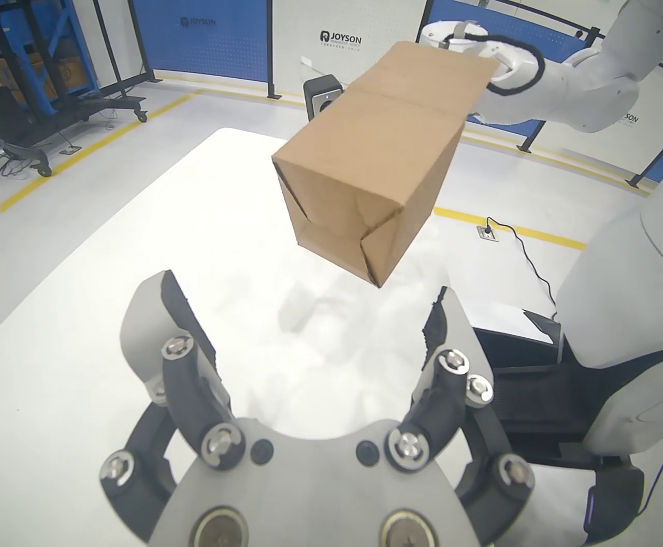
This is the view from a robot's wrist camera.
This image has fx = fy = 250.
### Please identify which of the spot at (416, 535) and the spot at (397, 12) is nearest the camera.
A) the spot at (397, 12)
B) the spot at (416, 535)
B)

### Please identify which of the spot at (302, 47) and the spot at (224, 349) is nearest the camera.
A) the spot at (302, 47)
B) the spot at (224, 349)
B)

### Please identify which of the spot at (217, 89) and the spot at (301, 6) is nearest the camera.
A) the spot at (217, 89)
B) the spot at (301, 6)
B)

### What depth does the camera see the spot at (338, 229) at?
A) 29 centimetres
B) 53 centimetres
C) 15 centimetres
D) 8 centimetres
C)

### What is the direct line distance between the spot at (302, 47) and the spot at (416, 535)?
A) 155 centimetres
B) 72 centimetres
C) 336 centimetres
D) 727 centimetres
C)

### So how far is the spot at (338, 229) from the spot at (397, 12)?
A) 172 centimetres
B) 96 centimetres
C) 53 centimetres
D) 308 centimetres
D)

